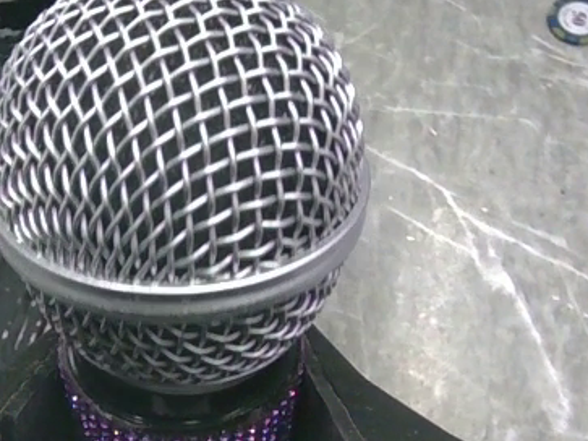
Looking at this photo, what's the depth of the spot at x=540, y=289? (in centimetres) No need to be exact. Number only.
44

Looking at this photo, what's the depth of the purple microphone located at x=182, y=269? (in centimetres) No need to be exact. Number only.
8

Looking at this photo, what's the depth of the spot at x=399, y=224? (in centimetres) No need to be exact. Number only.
45

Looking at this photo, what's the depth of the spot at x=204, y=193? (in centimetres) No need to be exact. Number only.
8

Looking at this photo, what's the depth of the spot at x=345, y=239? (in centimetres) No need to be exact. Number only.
9

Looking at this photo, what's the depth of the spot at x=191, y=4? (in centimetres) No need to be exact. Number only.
8

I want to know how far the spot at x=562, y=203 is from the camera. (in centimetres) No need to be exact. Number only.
46

